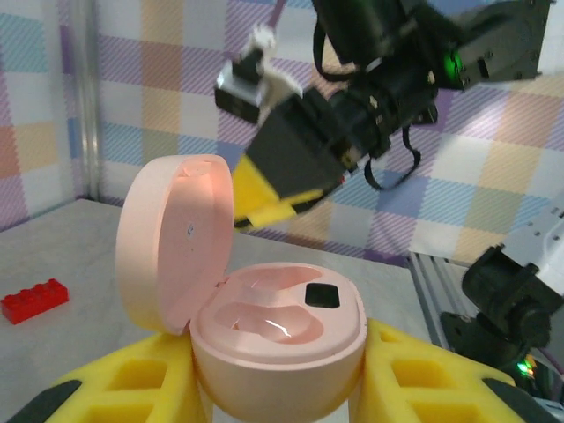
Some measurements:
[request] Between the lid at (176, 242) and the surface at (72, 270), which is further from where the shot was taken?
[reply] the surface at (72, 270)
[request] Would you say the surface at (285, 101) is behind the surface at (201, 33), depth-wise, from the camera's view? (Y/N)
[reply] N
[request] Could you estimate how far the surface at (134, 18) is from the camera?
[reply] 26.9 in
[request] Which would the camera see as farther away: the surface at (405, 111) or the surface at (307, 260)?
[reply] the surface at (307, 260)
